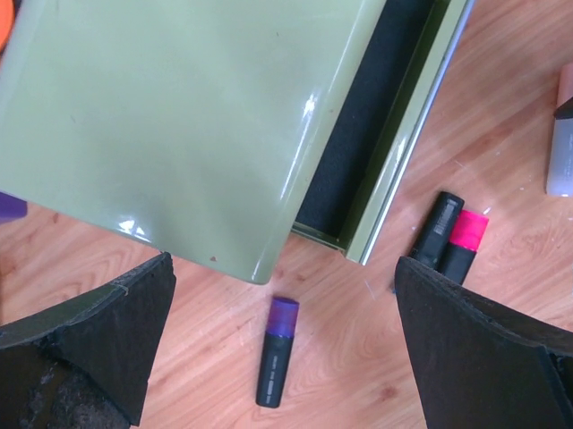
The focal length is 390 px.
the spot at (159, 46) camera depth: 16.9 centimeters
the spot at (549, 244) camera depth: 36.3 centimeters
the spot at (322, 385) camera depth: 37.3 centimeters
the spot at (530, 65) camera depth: 35.5 centimeters
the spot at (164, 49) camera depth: 17.0 centimeters
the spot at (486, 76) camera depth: 35.6 centimeters
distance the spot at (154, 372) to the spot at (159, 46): 31.6 centimeters
